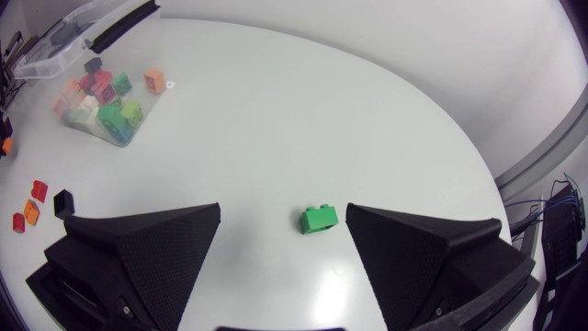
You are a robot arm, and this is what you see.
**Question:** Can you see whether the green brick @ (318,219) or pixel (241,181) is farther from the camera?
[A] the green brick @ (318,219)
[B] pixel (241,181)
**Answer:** B

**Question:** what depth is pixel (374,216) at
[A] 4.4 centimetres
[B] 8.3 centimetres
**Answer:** B

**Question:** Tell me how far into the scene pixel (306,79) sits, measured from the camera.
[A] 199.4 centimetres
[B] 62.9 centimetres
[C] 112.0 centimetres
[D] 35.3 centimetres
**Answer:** D

